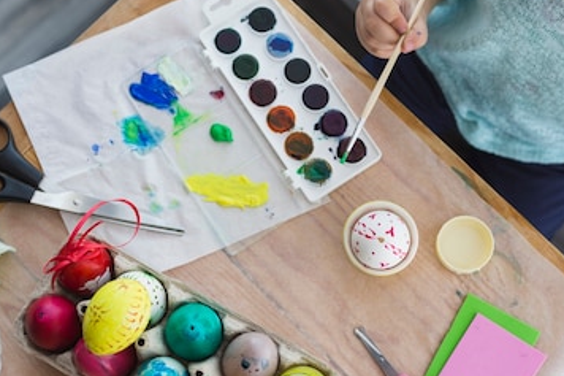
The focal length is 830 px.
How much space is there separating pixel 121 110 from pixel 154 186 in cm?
9

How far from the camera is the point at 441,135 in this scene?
3.30 ft

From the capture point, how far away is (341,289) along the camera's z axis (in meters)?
0.78

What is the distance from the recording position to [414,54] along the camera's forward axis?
1.00 metres

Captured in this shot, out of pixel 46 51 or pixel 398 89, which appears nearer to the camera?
pixel 398 89

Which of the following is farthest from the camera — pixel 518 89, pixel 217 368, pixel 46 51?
pixel 46 51

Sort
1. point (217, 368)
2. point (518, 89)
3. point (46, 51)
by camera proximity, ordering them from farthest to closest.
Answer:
point (46, 51), point (518, 89), point (217, 368)

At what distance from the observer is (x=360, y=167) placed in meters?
0.81

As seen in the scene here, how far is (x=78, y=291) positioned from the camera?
74cm

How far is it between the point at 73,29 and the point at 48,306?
0.80 m

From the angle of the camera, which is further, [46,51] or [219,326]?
[46,51]

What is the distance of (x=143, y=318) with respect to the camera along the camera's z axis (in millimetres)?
697

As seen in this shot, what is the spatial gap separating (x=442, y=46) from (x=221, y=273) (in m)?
0.36

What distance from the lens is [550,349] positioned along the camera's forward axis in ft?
2.51

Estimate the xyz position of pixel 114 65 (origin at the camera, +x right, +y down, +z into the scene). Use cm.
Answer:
(-17, -12, 85)

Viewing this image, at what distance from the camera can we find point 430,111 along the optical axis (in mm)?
993

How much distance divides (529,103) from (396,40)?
0.61ft

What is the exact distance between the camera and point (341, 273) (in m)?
0.79

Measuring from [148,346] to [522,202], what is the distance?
1.67 ft

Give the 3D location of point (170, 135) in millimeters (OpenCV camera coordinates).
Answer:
(-111, -52, 827)

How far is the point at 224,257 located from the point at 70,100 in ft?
0.73

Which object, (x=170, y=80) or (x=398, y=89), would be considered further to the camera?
(x=398, y=89)

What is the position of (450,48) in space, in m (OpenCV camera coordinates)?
(0.18, -0.15, 0.90)
